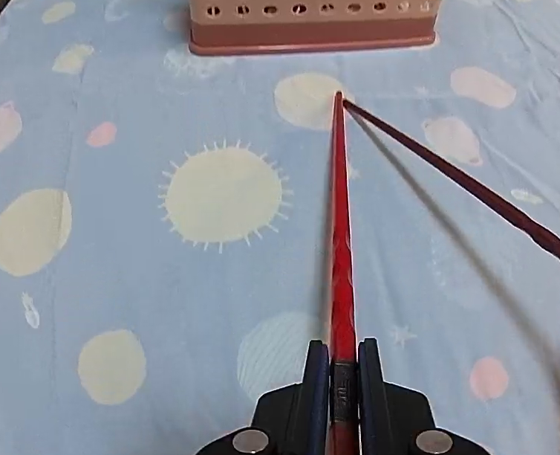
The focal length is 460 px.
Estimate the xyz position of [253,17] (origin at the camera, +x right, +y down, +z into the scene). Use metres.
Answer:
(-0.021, -0.138, 0.280)

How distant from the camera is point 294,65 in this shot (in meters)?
0.293

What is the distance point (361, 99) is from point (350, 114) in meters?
0.017

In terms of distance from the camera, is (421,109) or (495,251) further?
(421,109)

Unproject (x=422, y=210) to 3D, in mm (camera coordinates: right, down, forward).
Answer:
(74, -9, 230)

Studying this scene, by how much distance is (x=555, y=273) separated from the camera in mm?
208

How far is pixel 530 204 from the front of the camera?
23.3 cm

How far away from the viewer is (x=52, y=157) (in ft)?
0.818

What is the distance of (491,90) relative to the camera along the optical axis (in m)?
0.287

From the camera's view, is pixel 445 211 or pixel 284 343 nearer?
pixel 284 343

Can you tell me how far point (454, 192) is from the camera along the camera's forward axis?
0.237m

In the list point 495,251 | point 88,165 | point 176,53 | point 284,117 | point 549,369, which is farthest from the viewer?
point 176,53

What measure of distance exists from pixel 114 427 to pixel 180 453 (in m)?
0.031

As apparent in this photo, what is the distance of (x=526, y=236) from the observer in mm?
221

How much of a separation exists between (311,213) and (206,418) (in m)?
0.111

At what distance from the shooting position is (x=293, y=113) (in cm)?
26.8

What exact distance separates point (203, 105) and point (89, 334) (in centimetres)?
15.0
